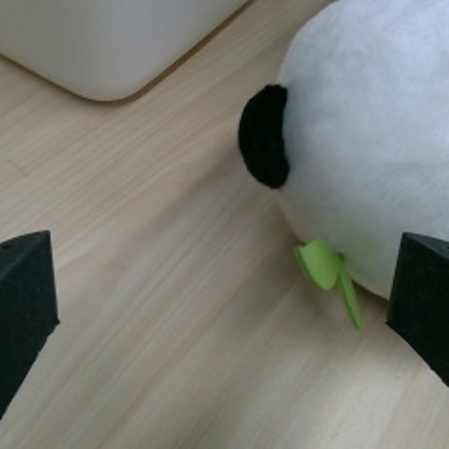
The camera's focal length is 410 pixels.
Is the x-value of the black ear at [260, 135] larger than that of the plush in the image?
no
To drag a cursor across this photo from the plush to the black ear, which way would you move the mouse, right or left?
left
